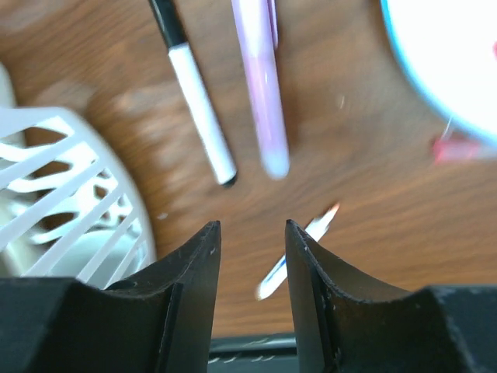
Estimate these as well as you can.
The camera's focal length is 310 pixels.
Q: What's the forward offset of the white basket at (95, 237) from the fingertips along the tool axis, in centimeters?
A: Close to 4.6 cm.
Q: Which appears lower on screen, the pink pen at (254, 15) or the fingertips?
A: In the photo, the fingertips appear lower than the pink pen at (254, 15).
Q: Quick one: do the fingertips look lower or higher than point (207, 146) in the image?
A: The fingertips are lower in the image.
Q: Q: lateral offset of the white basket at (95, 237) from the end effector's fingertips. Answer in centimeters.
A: About 12.7 cm to the left.
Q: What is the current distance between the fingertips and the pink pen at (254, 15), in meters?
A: Something like 0.102 m.
